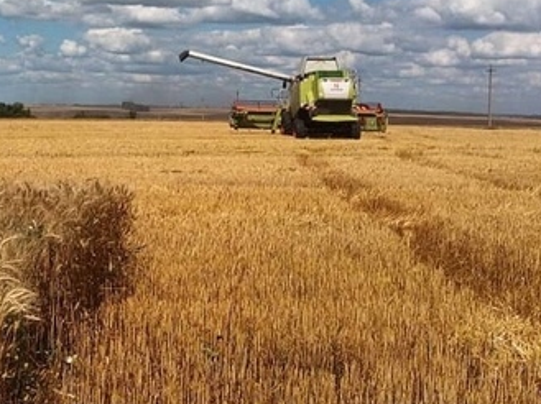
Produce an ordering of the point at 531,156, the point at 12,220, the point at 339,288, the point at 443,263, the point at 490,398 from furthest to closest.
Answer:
1. the point at 531,156
2. the point at 443,263
3. the point at 339,288
4. the point at 12,220
5. the point at 490,398

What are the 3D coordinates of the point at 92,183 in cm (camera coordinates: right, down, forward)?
(-222, -23, 969)

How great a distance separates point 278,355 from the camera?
5586 mm

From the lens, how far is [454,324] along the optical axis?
22.1ft

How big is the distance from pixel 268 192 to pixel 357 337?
942 centimetres

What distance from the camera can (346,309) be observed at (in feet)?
22.4

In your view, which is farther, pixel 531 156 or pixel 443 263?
pixel 531 156

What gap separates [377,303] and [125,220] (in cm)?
386

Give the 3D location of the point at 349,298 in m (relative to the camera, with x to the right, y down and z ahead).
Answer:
(0.68, 0.85, 7.33)

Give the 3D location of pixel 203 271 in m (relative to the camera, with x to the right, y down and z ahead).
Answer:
(-0.70, 0.71, 8.17)

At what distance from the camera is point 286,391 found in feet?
15.2

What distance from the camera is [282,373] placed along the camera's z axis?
201 inches

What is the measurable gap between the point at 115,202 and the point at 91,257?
2.30 metres

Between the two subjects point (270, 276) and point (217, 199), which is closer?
point (270, 276)

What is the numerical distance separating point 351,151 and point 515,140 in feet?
59.0

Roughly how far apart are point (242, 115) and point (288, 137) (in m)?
11.5

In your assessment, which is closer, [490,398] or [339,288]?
[490,398]

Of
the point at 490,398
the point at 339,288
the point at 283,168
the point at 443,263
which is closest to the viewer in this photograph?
the point at 490,398

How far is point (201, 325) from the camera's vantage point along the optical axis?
6.16 metres

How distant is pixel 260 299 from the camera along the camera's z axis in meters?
7.15

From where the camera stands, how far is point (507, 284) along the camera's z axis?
329 inches

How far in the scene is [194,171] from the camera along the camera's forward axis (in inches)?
807

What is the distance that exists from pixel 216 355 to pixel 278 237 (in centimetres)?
500
